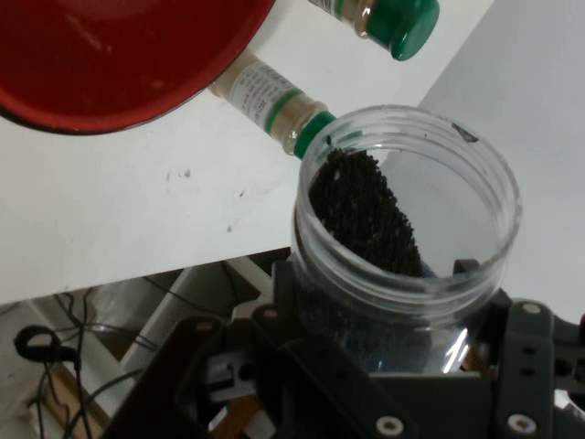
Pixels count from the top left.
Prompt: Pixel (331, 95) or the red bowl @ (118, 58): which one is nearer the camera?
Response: The red bowl @ (118, 58).

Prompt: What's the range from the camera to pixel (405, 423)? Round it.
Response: Around 9 centimeters.

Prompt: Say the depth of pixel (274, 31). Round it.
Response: Around 38 centimeters.

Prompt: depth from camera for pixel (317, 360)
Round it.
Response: Around 11 centimeters.

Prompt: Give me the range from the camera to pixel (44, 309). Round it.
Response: Around 81 centimeters.

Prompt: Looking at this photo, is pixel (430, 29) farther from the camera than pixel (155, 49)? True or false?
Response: True.

